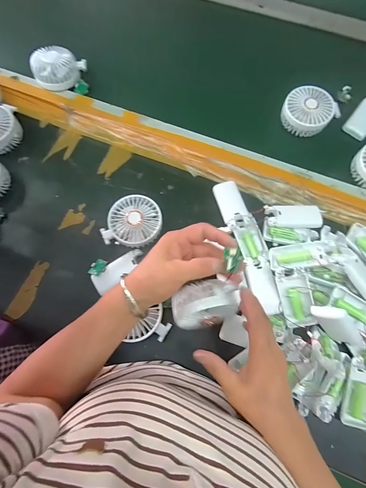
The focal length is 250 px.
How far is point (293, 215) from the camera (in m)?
0.441
